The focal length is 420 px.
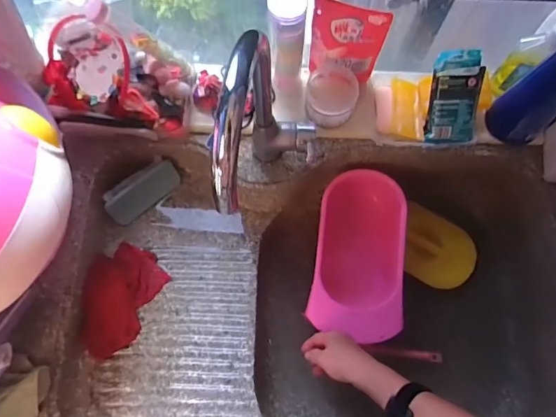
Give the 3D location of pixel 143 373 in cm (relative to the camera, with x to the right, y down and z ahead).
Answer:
(-20.6, 25.3, 64.7)

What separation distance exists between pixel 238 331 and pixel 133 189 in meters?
0.303

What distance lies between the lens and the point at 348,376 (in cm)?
59.4

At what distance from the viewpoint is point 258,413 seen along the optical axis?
24.51 inches

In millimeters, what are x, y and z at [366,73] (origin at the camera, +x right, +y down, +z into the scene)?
(148, -225, 710)

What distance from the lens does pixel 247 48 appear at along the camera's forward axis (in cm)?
38.2

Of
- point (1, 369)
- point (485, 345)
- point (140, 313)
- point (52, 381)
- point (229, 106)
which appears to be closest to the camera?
point (229, 106)

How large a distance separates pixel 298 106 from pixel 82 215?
40.4 cm

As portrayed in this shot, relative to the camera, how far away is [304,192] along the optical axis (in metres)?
0.801

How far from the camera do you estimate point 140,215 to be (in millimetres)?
773

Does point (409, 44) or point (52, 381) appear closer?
point (52, 381)

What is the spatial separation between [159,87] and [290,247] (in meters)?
0.377

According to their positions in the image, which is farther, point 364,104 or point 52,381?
point 364,104

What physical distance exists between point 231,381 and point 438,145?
496 millimetres

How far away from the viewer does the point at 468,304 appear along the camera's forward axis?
0.797 m

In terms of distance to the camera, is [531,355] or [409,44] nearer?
[531,355]

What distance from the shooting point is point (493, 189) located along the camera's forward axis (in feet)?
2.616

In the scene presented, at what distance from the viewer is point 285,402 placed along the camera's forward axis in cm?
75.4

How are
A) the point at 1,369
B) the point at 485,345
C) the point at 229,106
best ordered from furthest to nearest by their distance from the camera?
the point at 485,345 > the point at 1,369 > the point at 229,106

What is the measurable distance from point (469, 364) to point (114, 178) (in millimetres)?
724

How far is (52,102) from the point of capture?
0.657 m

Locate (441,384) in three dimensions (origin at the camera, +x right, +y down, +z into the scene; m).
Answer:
(0.295, 0.317, 0.766)

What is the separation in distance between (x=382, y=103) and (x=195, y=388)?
544 millimetres
